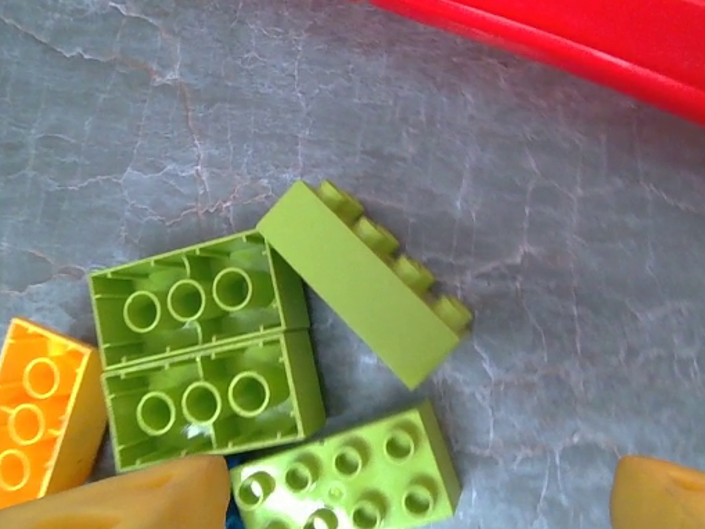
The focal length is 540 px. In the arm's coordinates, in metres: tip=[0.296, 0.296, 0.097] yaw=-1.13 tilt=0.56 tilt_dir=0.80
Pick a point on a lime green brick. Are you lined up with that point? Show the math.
Lime green brick: pixel (240, 396)
Going straight down, the gripper lands at: (475, 405)
Gap right in the picture: about -0.069 m
Gap up in the picture: about 0.004 m
Picture right, in the arm's axes = (cos(yaw), sin(yaw)) = (cos(-1.13), sin(-1.13)) = (0.427, -0.904)
Picture up, in the arm's axes = (-sin(yaw), cos(yaw)) = (0.904, 0.427)
Move = gap right * picture right + gap up * picture up = -0.069 * (0.427, -0.904) + 0.004 * (0.904, 0.427) = (-0.026, 0.064) m
Goal = tip + move = (0.296, 0.296) + (-0.026, 0.064) = (0.270, 0.360) m
Distance to move = sqrt((-0.026)^2 + 0.064^2) = 0.069 m
Lined up (within 0.02 m)? 0.069 >= 0.02, so no
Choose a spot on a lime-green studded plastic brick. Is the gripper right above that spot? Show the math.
Lime-green studded plastic brick: pixel (378, 479)
Going straight down, the gripper lands at: (475, 405)
Gap right in the picture: about -0.026 m
Gap up in the picture: about -0.019 m
Picture right, in the arm's axes = (cos(yaw), sin(yaw)) = (cos(-1.13), sin(-1.13)) = (0.427, -0.904)
Picture up, in the arm's axes = (-sin(yaw), cos(yaw)) = (0.904, 0.427)
Move = gap right * picture right + gap up * picture up = -0.026 * (0.427, -0.904) + (-0.019) * (0.904, 0.427) = (-0.028, 0.015) m
Goal = tip + move = (0.296, 0.296) + (-0.028, 0.015) = (0.268, 0.311) m
Distance to move = sqrt((-0.028)^2 + 0.015^2) = 0.032 m
Lined up (within 0.02 m)? 0.032 >= 0.02, so no
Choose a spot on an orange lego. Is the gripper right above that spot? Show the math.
Orange lego: pixel (43, 421)
Going straight down, the gripper lands at: (475, 405)
Gap right in the picture: about -0.138 m
Gap up in the picture: about -0.007 m
Picture right, in the arm's axes = (cos(yaw), sin(yaw)) = (cos(-1.13), sin(-1.13)) = (0.427, -0.904)
Picture up, in the arm's axes = (-sin(yaw), cos(yaw)) = (0.904, 0.427)
Move = gap right * picture right + gap up * picture up = -0.138 * (0.427, -0.904) + (-0.007) * (0.904, 0.427) = (-0.065, 0.122) m
Goal = tip + move = (0.296, 0.296) + (-0.065, 0.122) = (0.231, 0.418) m
Distance to move = sqrt((-0.065)^2 + 0.122^2) = 0.138 m
Lined up (within 0.02 m)? 0.138 >= 0.02, so no
